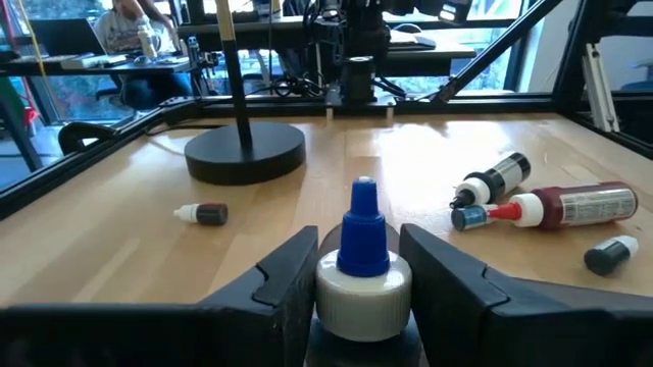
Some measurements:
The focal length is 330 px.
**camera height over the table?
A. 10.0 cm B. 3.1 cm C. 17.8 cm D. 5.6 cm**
C

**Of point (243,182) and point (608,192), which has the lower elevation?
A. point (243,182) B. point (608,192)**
A

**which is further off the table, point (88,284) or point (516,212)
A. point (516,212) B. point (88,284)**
A

